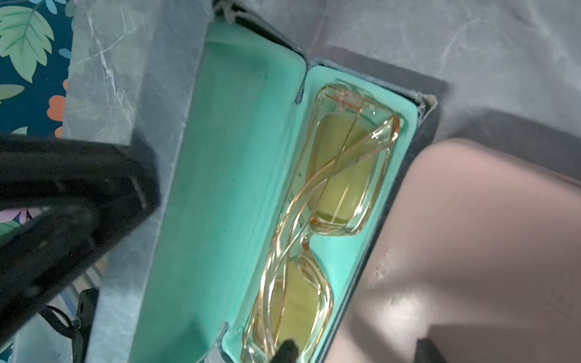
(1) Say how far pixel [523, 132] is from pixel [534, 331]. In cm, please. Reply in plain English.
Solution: Close to 6.2 centimetres.
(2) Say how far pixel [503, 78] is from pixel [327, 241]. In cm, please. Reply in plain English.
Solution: Close to 9.8 centimetres.
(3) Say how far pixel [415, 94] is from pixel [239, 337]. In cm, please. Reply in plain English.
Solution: Close to 15.4 centimetres.
